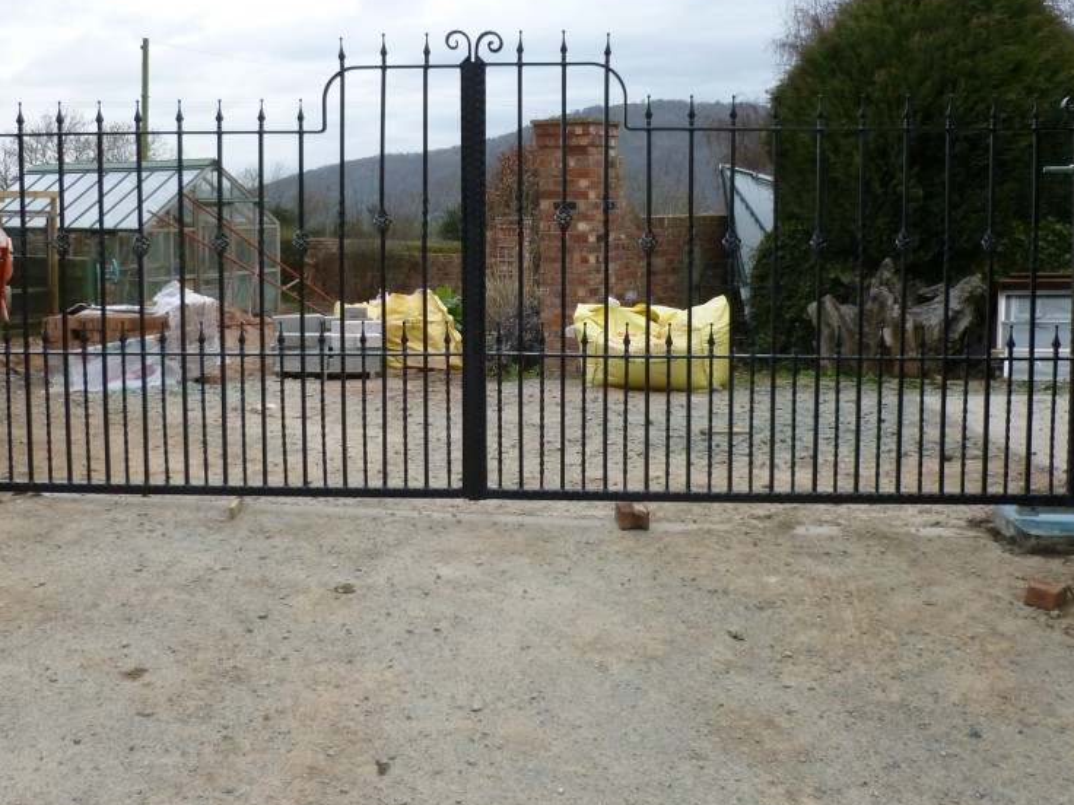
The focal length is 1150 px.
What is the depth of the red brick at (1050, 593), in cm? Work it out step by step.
Edges: (1023, 595), (1071, 595)
Real size ≈ 17.2 cm
Size in pixels = 1071 − 1023 = 48 px
Distance = focal length × real size / size in pixels = 1150 × 17.2 / 48 = 412.1 cm
